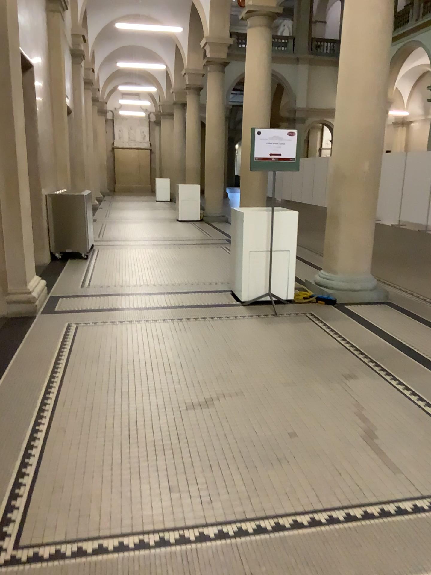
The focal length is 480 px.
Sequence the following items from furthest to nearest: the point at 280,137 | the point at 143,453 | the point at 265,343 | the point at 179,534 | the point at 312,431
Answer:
the point at 280,137 > the point at 265,343 > the point at 312,431 > the point at 143,453 > the point at 179,534

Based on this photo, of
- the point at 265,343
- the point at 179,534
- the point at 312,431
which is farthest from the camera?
the point at 265,343

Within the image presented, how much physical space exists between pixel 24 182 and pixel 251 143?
2.22m

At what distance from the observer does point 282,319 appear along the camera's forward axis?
4746mm

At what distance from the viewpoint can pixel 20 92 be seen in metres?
4.50

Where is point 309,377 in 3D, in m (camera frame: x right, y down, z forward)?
(0.66, 0.65, 3.40)

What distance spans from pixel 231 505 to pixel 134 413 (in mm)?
951

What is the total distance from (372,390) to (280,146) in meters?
2.58

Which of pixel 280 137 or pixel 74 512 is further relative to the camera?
pixel 280 137

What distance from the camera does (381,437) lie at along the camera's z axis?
264 cm

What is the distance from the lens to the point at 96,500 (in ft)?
6.91

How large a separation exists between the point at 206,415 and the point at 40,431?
935 mm

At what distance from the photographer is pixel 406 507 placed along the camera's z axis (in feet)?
6.90

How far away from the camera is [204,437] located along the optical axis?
2.62m

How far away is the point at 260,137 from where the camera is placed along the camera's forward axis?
469 cm

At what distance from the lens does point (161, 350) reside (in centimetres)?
385

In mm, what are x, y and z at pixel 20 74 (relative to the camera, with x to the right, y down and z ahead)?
(-1844, -1988, 4504)

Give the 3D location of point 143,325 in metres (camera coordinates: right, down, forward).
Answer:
(-0.67, 0.37, 4.44)

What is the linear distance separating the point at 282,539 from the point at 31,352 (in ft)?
8.47

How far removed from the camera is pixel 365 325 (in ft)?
14.9

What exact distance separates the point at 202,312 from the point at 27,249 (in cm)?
184

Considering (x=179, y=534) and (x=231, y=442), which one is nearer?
(x=179, y=534)

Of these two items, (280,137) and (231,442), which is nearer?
(231,442)
